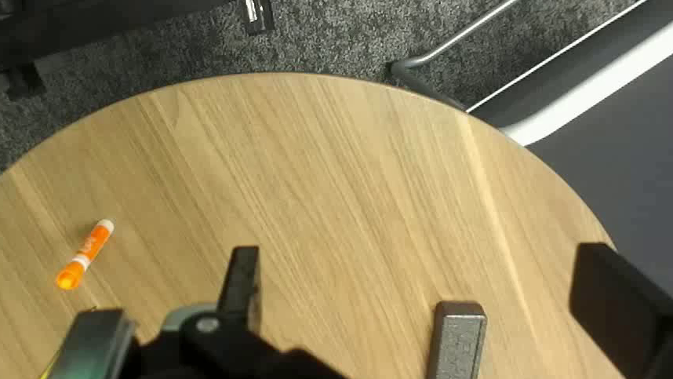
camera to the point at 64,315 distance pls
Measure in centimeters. 64.3
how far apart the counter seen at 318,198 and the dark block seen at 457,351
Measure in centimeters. 24.2
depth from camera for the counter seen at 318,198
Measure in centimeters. 61.6
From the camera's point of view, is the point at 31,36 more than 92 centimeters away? No
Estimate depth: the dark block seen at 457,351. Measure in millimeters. 662
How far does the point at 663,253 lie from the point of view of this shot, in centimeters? 85.5
